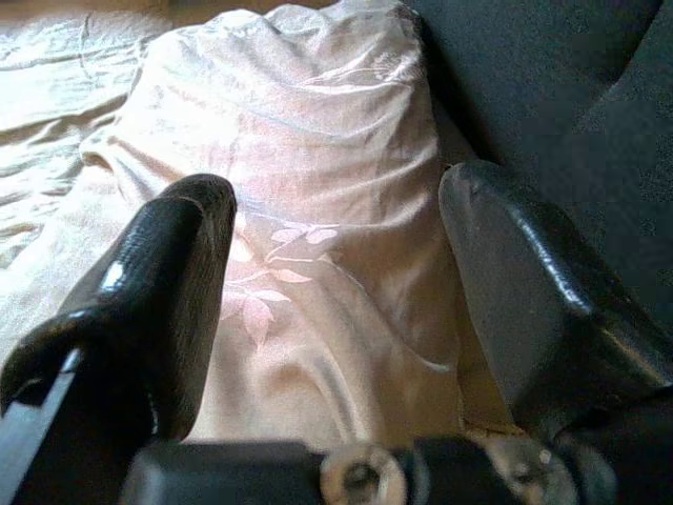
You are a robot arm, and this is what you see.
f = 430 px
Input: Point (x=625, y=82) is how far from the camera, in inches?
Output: 11.9 inches.
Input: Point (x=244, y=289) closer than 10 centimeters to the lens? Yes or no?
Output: No.
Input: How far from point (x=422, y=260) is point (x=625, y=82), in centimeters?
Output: 19.5 centimeters.
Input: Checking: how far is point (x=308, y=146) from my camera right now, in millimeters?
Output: 374 millimeters.
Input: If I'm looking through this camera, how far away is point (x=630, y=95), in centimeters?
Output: 30.0 centimeters.
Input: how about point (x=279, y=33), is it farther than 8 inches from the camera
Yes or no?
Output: Yes.
